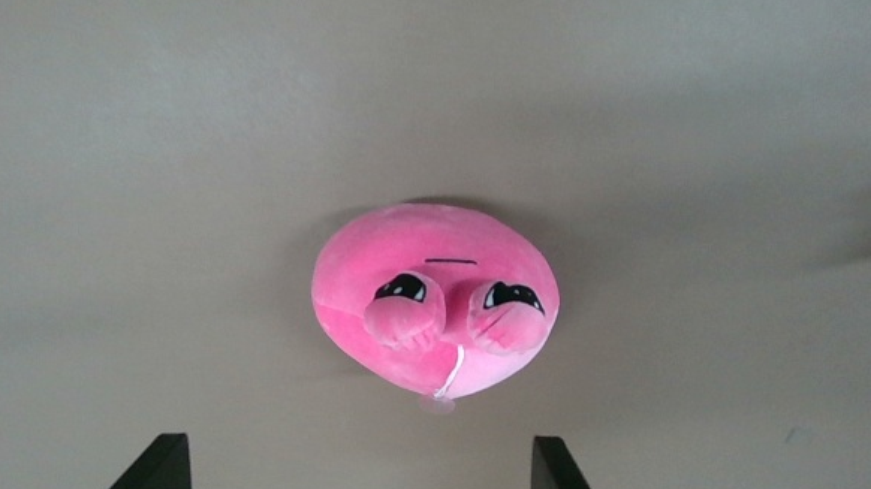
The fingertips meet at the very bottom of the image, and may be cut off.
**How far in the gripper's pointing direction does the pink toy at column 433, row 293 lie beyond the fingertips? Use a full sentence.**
Along where the gripper points, the separation between its tips and the pink toy at column 433, row 293 is 19.3 centimetres.

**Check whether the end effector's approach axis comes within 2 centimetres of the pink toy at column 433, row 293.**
No.

